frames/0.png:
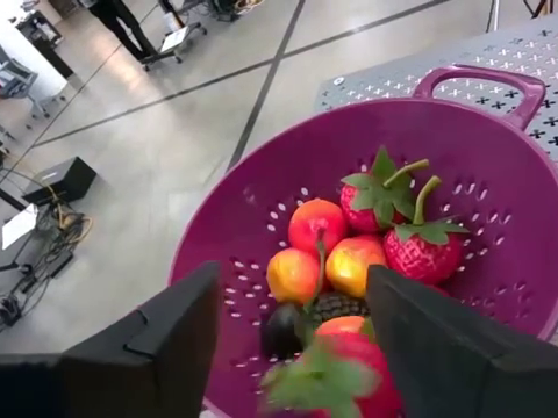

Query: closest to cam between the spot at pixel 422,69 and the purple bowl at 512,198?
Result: purple bowl at 512,198
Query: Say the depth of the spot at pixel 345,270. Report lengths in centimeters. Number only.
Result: 17
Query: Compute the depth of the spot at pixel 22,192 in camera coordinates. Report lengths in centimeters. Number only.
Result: 304
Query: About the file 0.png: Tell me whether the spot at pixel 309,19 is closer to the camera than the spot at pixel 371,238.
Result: nope
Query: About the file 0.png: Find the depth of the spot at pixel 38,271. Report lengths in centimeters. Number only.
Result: 240
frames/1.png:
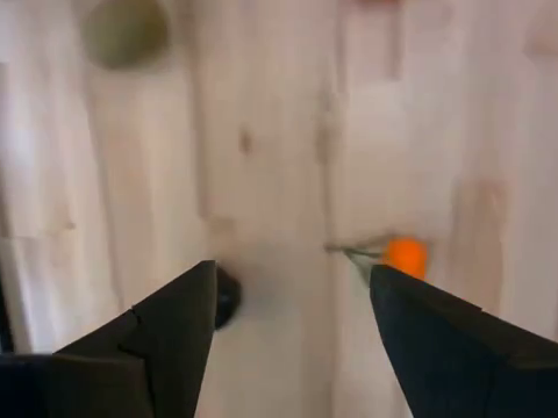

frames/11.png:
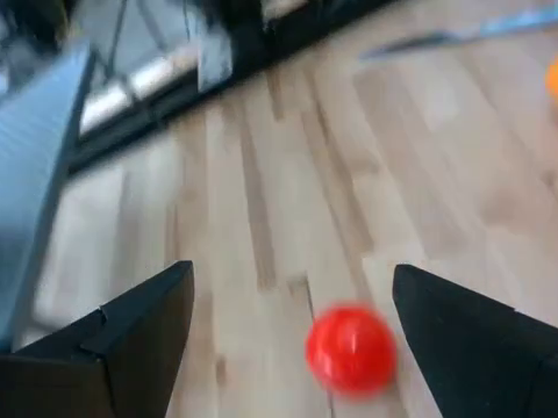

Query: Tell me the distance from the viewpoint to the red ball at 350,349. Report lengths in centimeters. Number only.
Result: 21
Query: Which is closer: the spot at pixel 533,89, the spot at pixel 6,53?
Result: spot at pixel 533,89
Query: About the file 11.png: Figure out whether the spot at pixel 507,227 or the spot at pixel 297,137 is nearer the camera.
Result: spot at pixel 507,227
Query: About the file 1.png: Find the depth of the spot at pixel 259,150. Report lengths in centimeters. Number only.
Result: 33
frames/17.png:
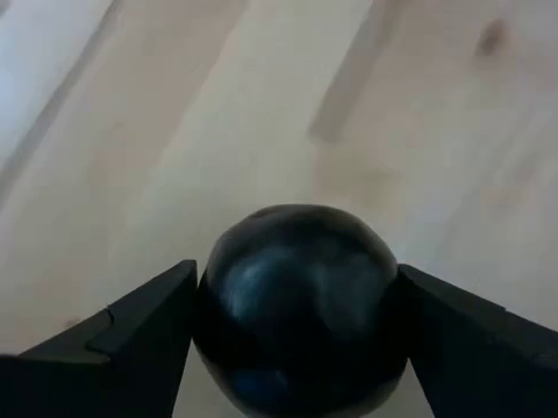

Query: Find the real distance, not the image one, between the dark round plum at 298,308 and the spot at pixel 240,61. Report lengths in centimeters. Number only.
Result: 10
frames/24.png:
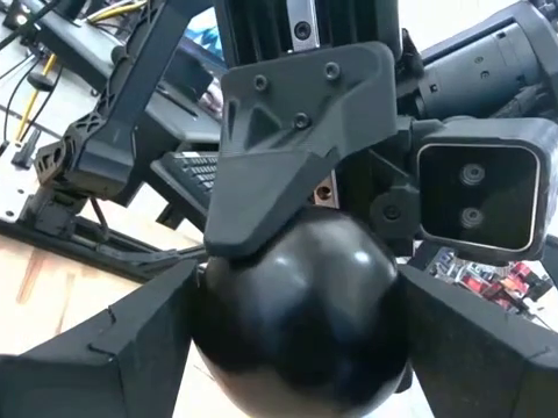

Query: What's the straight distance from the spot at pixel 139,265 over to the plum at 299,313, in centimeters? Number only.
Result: 48
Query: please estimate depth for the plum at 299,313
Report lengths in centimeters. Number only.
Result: 8
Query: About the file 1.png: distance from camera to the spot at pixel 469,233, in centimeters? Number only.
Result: 32
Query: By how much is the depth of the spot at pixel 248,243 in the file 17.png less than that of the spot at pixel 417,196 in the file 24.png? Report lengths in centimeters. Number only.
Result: 6
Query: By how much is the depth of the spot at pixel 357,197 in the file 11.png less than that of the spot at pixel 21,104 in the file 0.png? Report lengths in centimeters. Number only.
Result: 470
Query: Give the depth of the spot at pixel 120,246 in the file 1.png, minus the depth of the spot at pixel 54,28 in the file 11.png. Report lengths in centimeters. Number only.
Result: -321
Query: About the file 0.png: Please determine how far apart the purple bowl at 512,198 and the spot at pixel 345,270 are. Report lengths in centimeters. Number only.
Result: 7
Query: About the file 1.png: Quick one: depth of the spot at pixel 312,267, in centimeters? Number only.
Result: 34
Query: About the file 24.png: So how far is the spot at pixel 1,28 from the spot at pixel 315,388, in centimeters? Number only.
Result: 419
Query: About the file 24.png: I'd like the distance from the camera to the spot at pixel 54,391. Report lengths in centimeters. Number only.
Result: 4
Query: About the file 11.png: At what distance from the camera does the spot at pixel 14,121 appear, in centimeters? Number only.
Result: 38
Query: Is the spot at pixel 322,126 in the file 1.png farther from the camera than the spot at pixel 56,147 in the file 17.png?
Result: yep
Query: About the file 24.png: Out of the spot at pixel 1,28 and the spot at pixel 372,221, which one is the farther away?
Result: spot at pixel 1,28
